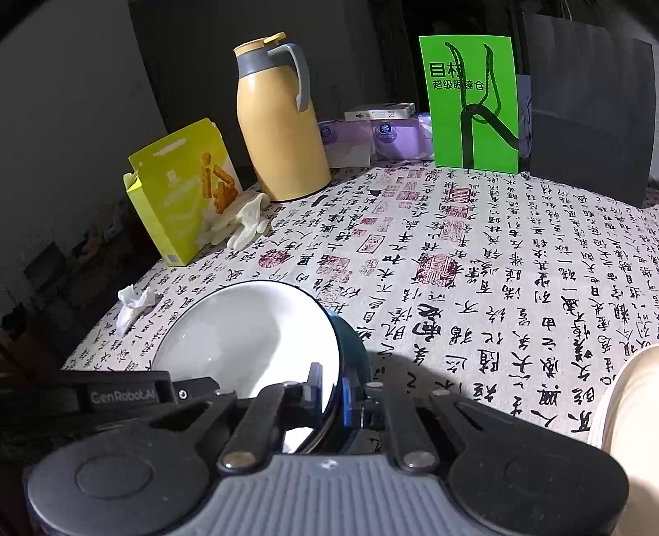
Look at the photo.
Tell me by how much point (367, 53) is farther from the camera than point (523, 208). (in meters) 1.966 m
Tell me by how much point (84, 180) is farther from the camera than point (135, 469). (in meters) 1.584 m
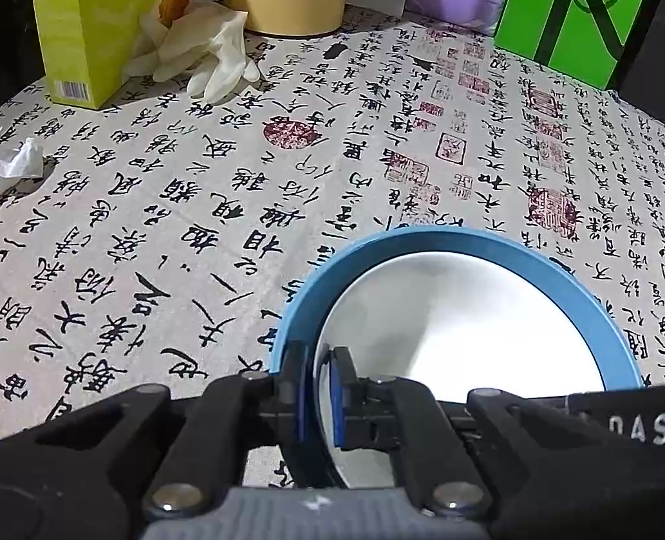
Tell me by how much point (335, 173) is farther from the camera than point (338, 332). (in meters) 0.172 m
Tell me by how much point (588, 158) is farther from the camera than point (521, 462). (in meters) 0.362 m
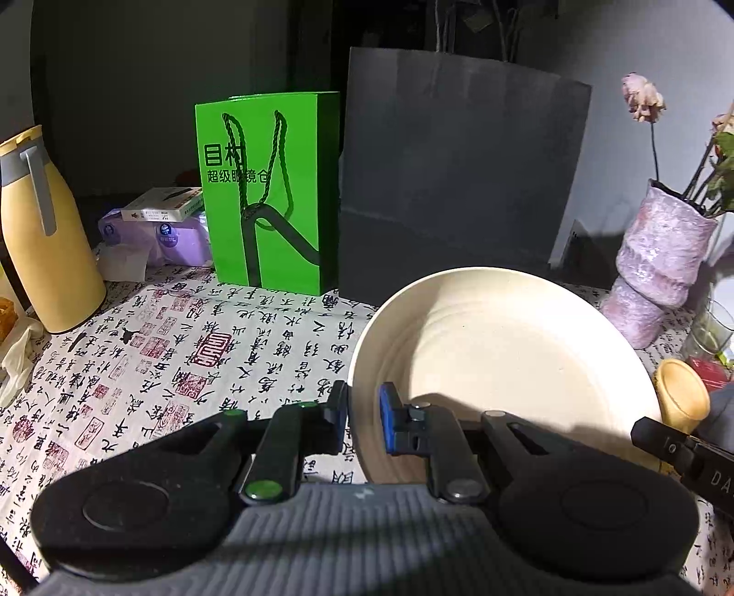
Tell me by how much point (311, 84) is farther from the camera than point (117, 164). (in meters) 0.979 m
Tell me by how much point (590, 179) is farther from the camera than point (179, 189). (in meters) 0.662 m
